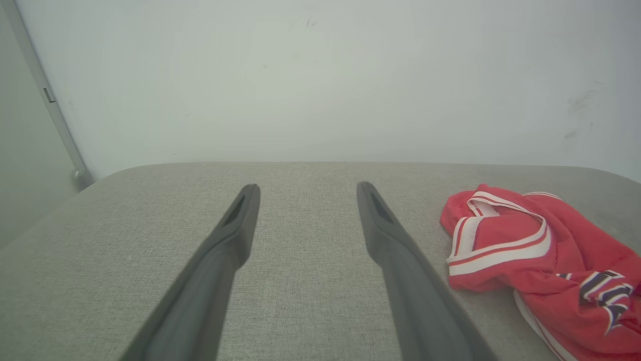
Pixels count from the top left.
Find out if the spot at pixel 177,51 is farther than 100cm from the camera
True or false?
Answer: False.
Report the depth value at the spot at pixel 378,28. (in centimetres) No need to be exact.
Answer: Approximately 54cm.
whats closer to the camera the spot at pixel 336,164 or the spot at pixel 281,269
Answer: The spot at pixel 281,269.
Which is closest to the camera between the spot at pixel 300,319 and the spot at pixel 71,116?
Answer: The spot at pixel 300,319.
Estimate the camera's range to the spot at pixel 554,99. (in centimetres) No need to be exact.
Answer: Approximately 63cm.
